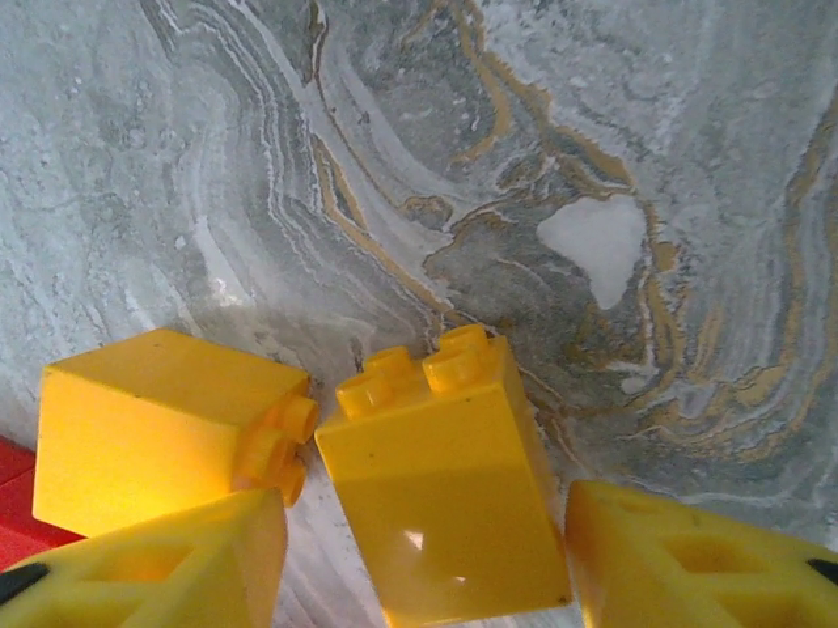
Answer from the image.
The sideways and vertical offset from the gripper's axis to the glossy studded yellow brick at (x=439, y=484) is 0.002m to the right and 0.012m up.
The camera sees the glossy studded yellow brick at (x=439, y=484) at a depth of 0.082m.
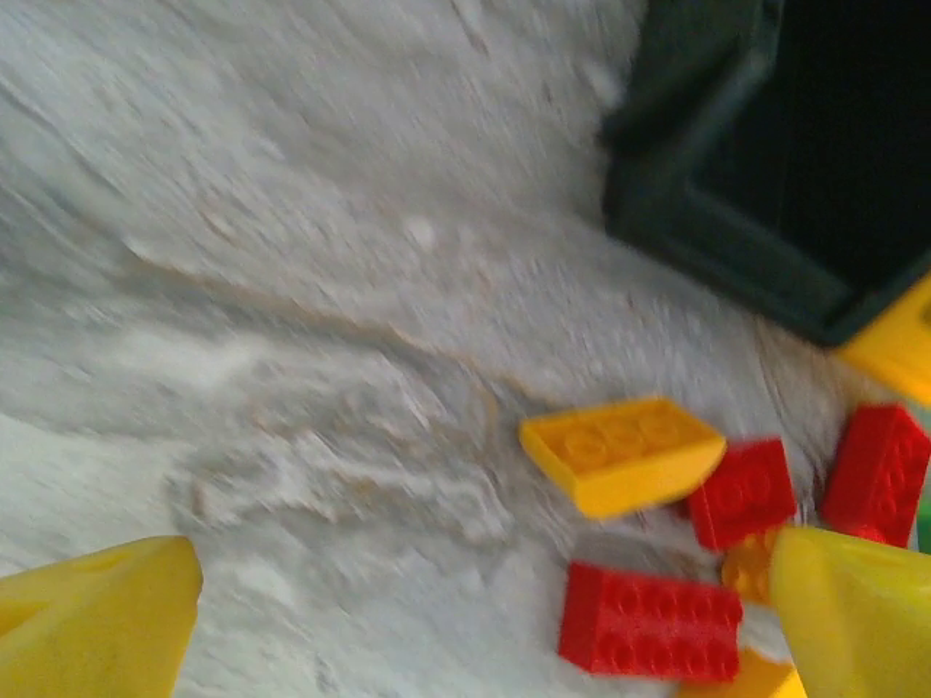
The sideways and vertical offset from the gripper's axis to the long red brick at (x=650, y=623) is 0.057m to the right and 0.091m down.
The camera sees the yellow-orange brick at (x=623, y=454) at a depth of 0.182m.
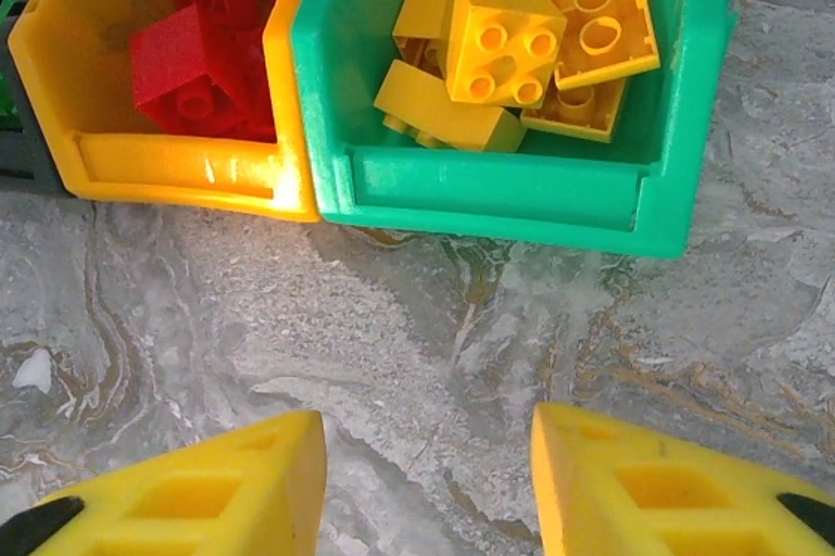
The sideways and vertical offset from the gripper's axis to the green container at (x=495, y=193) is 0.022m to the right and 0.001m up.
The camera sees the green container at (x=495, y=193) at a depth of 0.181m.
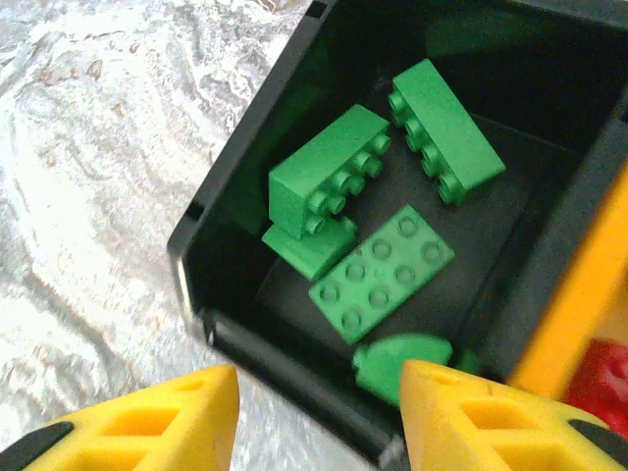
The sideways and vertical offset from the gripper's axis to the red lego at (x=603, y=383) is 0.111m to the right and 0.043m down.
The camera sees the red lego at (x=603, y=383) at a depth of 0.147m.
